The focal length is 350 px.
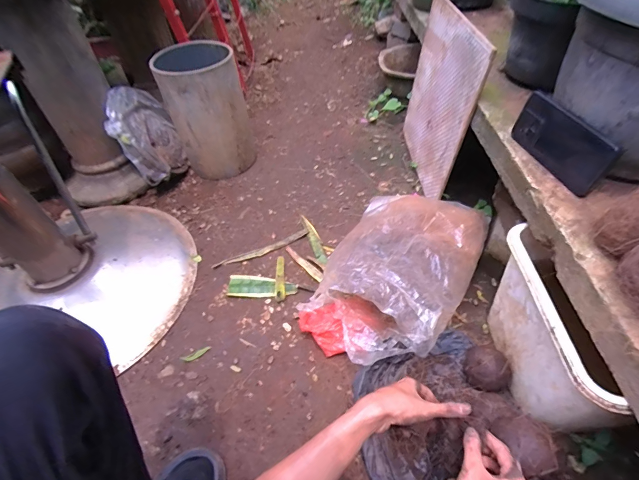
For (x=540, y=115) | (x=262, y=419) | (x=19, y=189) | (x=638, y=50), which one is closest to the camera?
(x=638, y=50)

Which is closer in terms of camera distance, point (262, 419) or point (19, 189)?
point (262, 419)

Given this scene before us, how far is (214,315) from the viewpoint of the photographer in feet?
2.498

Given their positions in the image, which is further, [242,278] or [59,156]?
[59,156]

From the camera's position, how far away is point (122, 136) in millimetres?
887

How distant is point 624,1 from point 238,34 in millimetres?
1652

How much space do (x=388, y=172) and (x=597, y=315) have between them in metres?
0.716

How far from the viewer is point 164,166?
973 millimetres

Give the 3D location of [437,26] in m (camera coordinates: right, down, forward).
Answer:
(0.291, -0.528, 0.863)

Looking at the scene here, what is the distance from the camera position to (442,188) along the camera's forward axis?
33.57 inches

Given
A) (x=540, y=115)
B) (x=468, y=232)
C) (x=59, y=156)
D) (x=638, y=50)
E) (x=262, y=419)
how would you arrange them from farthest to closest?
1. (x=59, y=156)
2. (x=468, y=232)
3. (x=262, y=419)
4. (x=540, y=115)
5. (x=638, y=50)

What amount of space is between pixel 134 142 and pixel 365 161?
2.162 feet

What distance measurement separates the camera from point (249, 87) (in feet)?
4.707

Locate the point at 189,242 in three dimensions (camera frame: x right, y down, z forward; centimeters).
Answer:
(-33.7, 0.8, 88.9)

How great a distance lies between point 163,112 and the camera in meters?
1.066

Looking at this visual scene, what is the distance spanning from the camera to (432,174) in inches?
35.72

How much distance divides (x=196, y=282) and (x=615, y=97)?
81.5 centimetres

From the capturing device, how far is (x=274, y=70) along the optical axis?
154.7 cm

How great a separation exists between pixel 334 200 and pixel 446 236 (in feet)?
1.225

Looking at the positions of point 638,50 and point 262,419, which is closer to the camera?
point 638,50

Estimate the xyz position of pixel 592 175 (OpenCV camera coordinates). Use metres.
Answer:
(0.375, -0.088, 0.480)

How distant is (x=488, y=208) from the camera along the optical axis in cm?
83.1

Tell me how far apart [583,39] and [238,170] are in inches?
33.90
